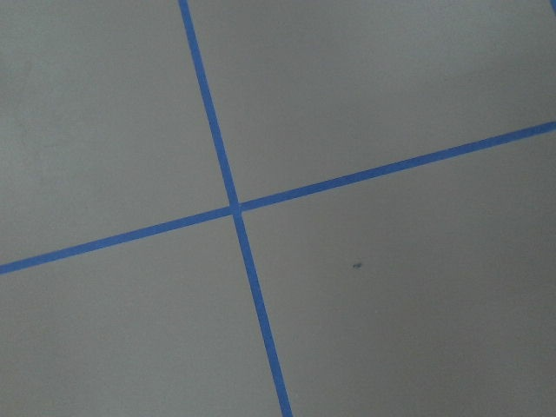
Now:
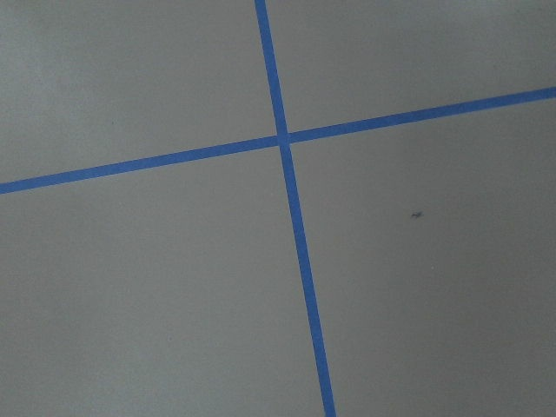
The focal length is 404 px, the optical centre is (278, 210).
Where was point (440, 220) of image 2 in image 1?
[378, 268]
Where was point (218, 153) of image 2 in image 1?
[179, 226]
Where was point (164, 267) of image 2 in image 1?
[138, 332]
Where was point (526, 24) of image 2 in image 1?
[435, 93]
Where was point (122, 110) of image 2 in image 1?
[94, 195]
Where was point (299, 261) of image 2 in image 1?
[257, 316]
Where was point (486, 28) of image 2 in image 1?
[401, 99]
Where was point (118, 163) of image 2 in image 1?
[92, 242]
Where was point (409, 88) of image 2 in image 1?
[340, 156]
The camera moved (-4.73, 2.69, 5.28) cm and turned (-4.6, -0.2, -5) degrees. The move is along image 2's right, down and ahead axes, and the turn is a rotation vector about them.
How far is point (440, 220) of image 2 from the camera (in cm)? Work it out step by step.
Match in image 1: (378, 268)
Lens distortion: small
With the camera's turn undone = (378, 268) rotated by (4.6, 0.2, 5) degrees = (375, 244)
Shift in x = 375 − 440 = -65 px
Pixels from centre = 375 − 278 = 97 px
Depth = (focal length × move right − pixels from centre × move ahead) ÷ shift = (404 × (-4.73) − 97 × 5.28) ÷ (-65) = (-1910.92 − 512.16) ÷ (-65) = -2423.08 ÷ (-65) = 37.3 cm
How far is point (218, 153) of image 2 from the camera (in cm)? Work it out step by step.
Match in image 1: (179, 226)
Lens distortion: small
With the camera's turn undone = (179, 226) rotated by (4.6, 0.2, 5) degrees = (181, 185)
Shift in x = 181 − 218 = -37 px
Pixels from centre = 181 − 278 = -97 px
Depth = (focal length × move right − pixels from centre × move ahead) ÷ shift = (404 × (-4.73) − (-97) × 5.28) ÷ (-37) = (-1910.92 − (-512.16)) ÷ (-37) = -1398.76 ÷ (-37) = 37.8 cm
